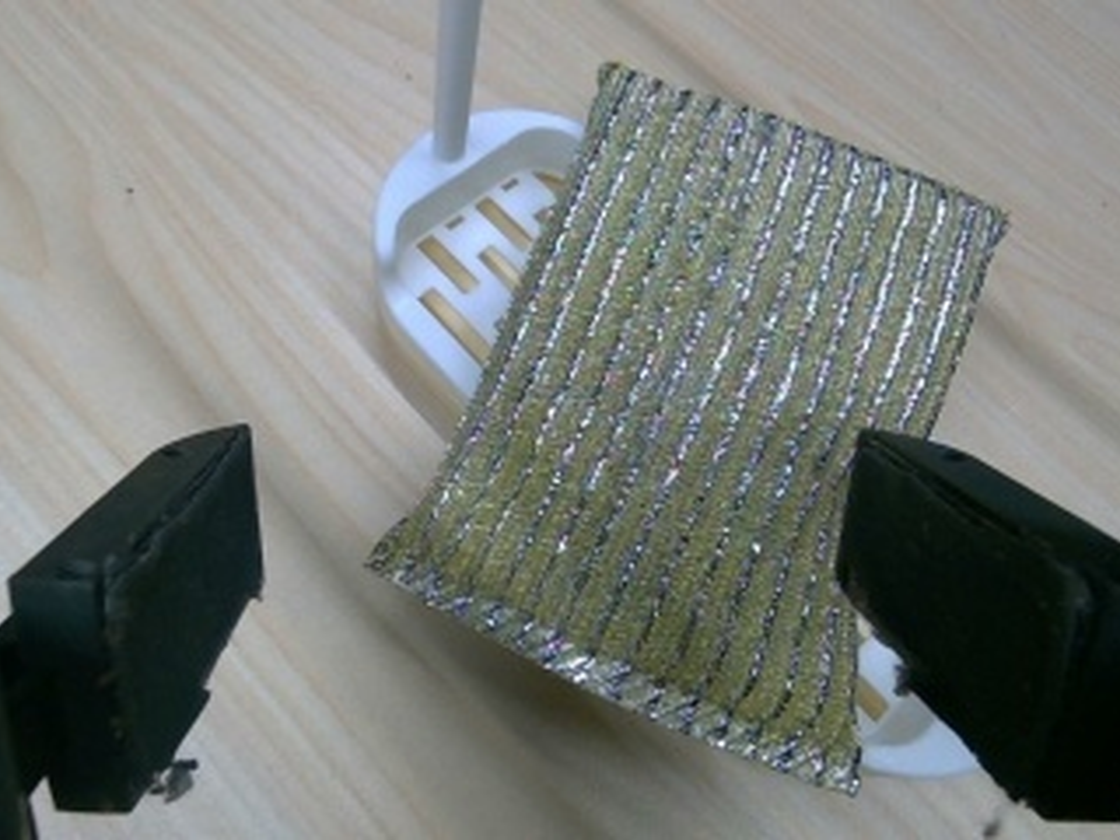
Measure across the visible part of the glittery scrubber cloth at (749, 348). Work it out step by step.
Physical span ≈ 11.9 cm
Opposite edges: (604, 695), (836, 140)
Span in the image = √((836 − 604)² + (695 − 140)²) = 602 px
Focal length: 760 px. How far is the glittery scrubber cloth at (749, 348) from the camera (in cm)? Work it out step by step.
Depth = focal length × physical span / span in the image = 760 × 11.9 / 602 = 15.0 cm
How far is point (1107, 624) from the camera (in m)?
0.060
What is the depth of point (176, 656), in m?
0.075
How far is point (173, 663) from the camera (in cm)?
7.4
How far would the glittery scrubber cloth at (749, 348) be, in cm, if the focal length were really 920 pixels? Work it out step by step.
Depth = focal length × physical span / span in the image = 920 × 11.9 / 602 = 18.2 cm
